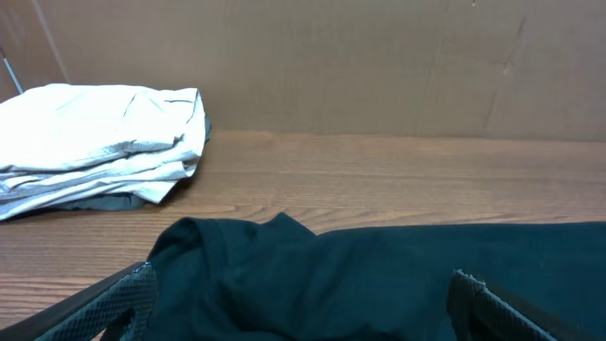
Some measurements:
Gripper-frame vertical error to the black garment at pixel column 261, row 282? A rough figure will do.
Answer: Go 0.11 metres down.
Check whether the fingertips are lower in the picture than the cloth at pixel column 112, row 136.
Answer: Yes.
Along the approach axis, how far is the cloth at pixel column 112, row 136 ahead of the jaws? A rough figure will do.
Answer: It's 0.30 metres.
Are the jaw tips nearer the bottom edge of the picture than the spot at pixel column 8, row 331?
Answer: No.
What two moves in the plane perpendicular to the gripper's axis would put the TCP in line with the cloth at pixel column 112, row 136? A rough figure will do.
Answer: The gripper should go 0.24 metres left and 0.06 metres down.
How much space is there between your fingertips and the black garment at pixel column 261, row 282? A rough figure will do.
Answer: 0.16 metres away.
